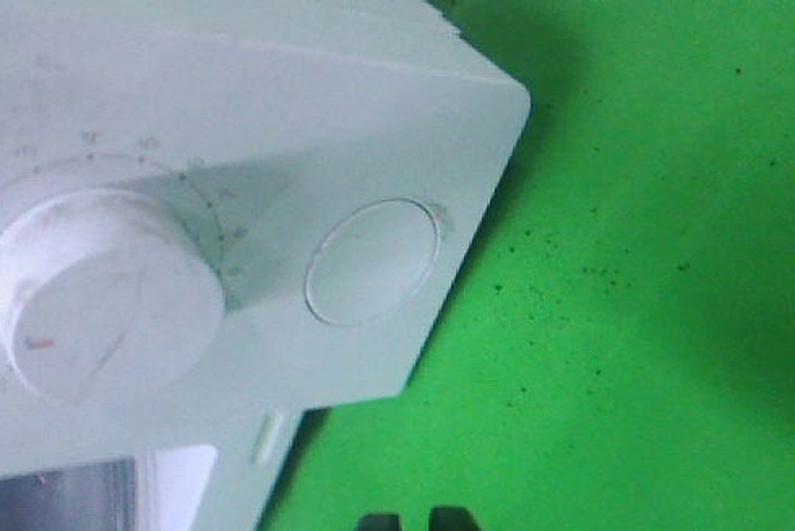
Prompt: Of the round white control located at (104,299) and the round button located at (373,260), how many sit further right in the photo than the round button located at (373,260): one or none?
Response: None

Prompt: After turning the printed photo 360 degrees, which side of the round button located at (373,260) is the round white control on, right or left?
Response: Left

